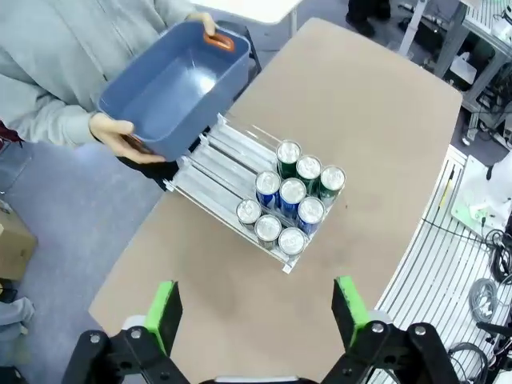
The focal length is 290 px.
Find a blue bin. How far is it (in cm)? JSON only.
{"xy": [186, 80], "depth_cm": 59.3}
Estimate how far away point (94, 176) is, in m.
1.784
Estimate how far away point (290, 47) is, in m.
0.843
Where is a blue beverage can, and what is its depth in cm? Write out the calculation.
Pixel: (292, 191)
Edges: (279, 192), (300, 201)
Span in the image = √((300 − 279)² + (201 − 192)²) = 23 px
Real span ≈ 4.3 cm
Distance from the camera = focal length × real span / span in the image = 290 × 4.3 / 23 = 54.2 cm
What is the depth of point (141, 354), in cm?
8.3
